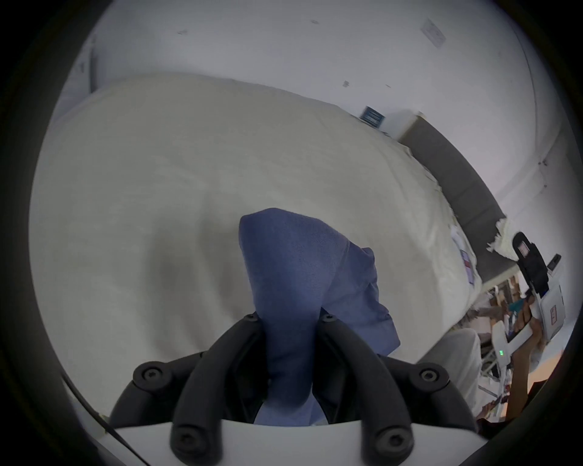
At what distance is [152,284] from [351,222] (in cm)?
32.8

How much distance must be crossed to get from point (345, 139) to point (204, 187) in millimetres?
519

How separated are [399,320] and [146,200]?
1.496 feet

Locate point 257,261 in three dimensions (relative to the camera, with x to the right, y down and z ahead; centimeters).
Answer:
(-2.4, 1.9, 11.3)

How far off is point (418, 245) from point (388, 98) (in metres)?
1.096

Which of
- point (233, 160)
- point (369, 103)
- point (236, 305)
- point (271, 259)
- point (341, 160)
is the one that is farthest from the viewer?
point (369, 103)

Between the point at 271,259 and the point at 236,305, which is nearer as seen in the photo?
the point at 271,259

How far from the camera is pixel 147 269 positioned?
0.485ft

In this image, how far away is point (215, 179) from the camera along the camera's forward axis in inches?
9.51

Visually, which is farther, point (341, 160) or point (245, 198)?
point (341, 160)

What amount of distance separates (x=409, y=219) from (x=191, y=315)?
554mm

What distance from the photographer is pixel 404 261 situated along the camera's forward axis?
33.4cm

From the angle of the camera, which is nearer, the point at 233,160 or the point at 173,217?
the point at 173,217

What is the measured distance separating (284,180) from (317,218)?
91 mm

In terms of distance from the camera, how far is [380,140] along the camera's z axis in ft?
2.546

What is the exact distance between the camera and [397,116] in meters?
0.931

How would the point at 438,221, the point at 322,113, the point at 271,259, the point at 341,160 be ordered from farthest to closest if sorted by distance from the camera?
the point at 322,113 → the point at 438,221 → the point at 341,160 → the point at 271,259

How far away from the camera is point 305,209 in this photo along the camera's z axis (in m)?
0.282

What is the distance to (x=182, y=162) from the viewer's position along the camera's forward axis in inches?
9.13

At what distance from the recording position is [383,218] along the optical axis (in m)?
0.373

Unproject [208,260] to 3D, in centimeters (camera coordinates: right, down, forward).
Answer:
(-9.8, 3.1, 18.4)

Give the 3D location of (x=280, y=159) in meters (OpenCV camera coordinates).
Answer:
(-0.023, -0.150, 0.326)

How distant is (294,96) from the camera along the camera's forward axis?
2.189 feet
